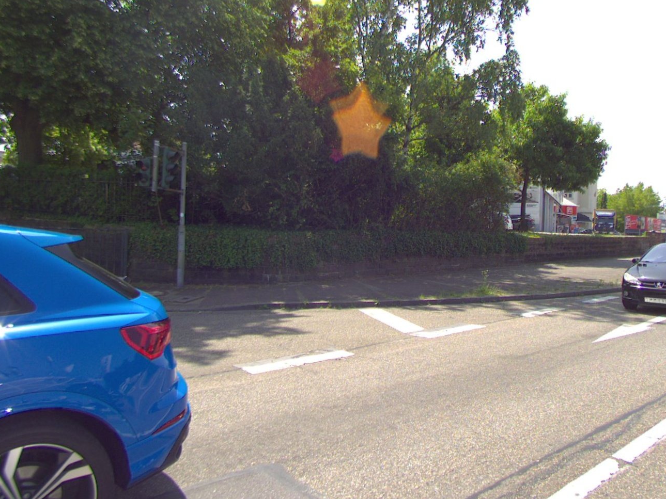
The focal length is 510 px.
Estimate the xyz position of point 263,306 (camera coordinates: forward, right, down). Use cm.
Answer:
(1046, -140, 110)

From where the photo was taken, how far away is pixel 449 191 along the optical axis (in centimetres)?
1768

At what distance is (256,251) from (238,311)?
3.49 m

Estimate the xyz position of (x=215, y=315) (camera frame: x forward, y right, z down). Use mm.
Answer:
(9630, -2172, 1164)

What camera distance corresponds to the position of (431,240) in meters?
17.2

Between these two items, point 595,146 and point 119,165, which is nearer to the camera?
point 119,165

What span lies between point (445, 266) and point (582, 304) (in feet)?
23.8

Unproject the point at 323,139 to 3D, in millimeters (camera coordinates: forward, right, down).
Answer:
(14800, -281, -3082)

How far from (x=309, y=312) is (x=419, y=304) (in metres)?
2.50

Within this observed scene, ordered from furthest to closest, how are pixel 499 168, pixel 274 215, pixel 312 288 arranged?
pixel 499 168, pixel 274 215, pixel 312 288

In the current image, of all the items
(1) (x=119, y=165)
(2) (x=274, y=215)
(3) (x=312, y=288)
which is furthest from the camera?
(2) (x=274, y=215)

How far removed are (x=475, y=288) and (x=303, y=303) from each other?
467cm

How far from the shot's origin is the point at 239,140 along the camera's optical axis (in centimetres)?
1275

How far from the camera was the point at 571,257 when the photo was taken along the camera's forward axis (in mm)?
24128

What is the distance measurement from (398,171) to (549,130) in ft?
39.6

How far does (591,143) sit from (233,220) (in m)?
19.0

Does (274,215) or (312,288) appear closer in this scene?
(312,288)

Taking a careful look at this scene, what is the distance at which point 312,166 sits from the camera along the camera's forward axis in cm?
1384

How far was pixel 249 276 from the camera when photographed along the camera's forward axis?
44.4 feet

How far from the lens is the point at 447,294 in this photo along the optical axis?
11.7 meters

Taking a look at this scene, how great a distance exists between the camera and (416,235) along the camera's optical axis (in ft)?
55.1

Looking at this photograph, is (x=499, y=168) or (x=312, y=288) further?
(x=499, y=168)

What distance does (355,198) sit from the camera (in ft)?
50.0
